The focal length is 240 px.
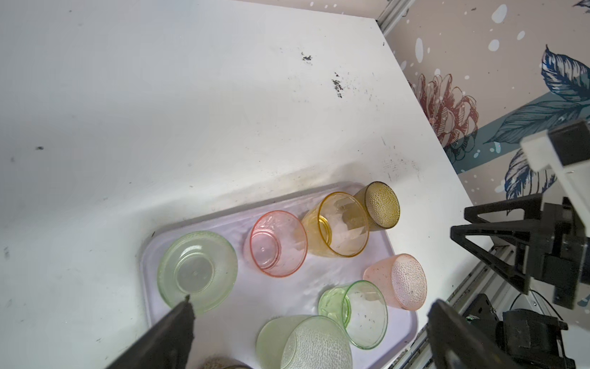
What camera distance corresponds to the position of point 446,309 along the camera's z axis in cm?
8.4

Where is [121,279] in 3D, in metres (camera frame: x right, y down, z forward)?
(-0.195, 0.100, 0.292)

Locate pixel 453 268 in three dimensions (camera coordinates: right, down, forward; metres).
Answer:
(0.351, 0.173, 0.519)

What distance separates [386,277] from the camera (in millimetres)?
351

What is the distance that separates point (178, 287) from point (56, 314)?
0.354 feet

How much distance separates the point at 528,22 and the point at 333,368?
721mm

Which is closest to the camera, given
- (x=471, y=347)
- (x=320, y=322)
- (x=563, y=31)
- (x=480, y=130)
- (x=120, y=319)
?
(x=471, y=347)

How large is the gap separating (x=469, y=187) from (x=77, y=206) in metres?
0.856

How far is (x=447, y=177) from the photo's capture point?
61.6cm

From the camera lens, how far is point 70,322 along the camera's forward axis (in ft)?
0.873

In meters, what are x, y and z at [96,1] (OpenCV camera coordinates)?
(-0.303, -0.263, 0.380)

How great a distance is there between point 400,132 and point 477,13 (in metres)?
0.327

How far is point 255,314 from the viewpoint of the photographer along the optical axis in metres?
0.333

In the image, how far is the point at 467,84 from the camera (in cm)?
60.7

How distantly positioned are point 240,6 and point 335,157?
35.8 cm

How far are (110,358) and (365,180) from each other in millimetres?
441

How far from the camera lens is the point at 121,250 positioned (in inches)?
11.80

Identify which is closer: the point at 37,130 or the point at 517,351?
the point at 37,130

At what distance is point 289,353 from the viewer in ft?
0.744

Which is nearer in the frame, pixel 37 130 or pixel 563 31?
pixel 37 130

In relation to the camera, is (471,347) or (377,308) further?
(377,308)

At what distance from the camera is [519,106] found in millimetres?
527

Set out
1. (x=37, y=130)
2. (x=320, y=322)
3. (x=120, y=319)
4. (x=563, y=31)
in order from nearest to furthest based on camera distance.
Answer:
(x=320, y=322) → (x=120, y=319) → (x=37, y=130) → (x=563, y=31)
